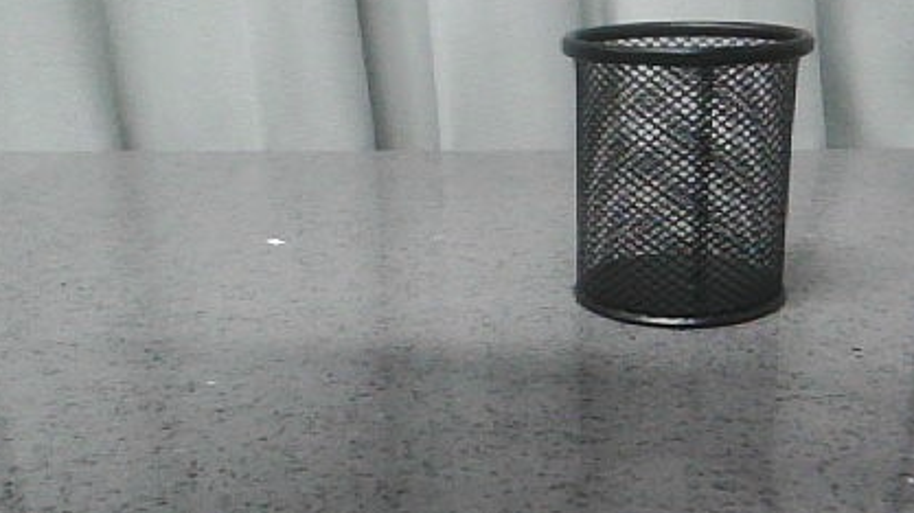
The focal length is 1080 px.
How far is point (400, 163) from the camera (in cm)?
71.8
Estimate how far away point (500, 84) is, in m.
0.656
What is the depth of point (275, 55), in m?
0.646
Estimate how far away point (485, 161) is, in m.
0.676
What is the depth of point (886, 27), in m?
0.685
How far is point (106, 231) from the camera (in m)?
0.693
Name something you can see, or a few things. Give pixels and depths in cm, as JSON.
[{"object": "pale grey curtain", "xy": [18, 14], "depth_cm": 63.7}, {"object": "black mesh pen bucket", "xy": [693, 237], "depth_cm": 37.0}]
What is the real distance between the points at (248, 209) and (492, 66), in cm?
19.9
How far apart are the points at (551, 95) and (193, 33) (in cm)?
23.4
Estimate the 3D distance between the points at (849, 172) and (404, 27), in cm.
30.5
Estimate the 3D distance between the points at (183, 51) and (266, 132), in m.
0.085
